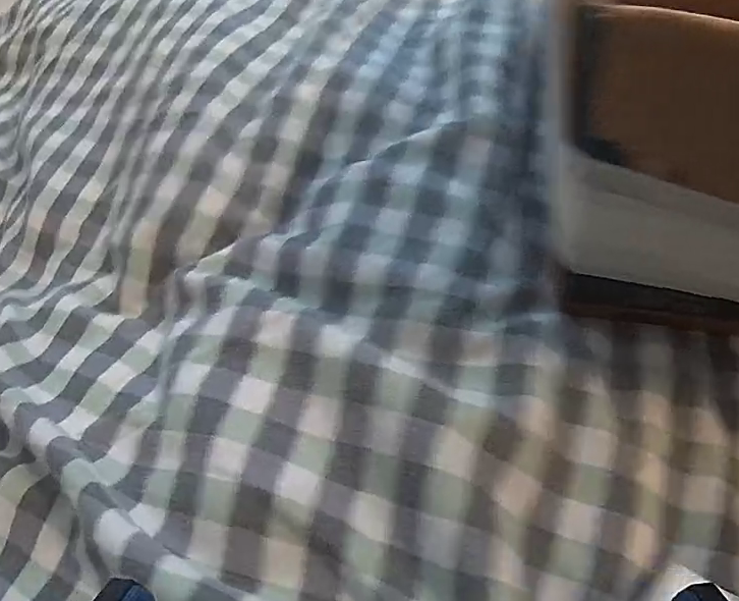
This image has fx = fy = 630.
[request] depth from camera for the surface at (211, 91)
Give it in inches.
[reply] Close to 9.5 in.
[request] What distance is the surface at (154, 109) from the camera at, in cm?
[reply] Estimated at 24.7 cm.
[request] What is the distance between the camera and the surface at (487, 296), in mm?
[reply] Close to 174 mm.
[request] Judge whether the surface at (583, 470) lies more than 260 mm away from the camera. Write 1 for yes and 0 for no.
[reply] 0
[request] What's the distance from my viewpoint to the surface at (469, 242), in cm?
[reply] It's 18.5 cm away.
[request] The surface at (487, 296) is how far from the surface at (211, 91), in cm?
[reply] They're about 14.6 cm apart.
